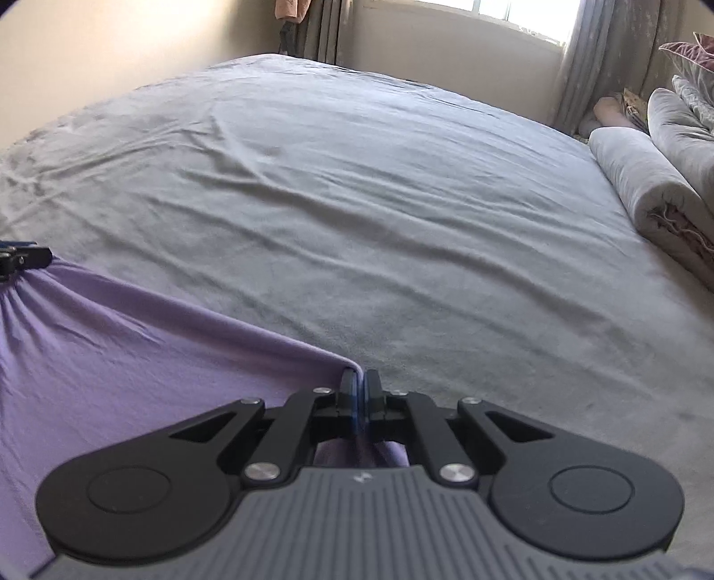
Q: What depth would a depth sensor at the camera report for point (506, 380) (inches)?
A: 6.9 in
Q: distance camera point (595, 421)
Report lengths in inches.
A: 6.2 in
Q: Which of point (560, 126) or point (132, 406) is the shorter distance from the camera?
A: Point (132, 406)
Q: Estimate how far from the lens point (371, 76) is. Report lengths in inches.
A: 39.4 in
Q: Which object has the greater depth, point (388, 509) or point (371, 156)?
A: Point (371, 156)
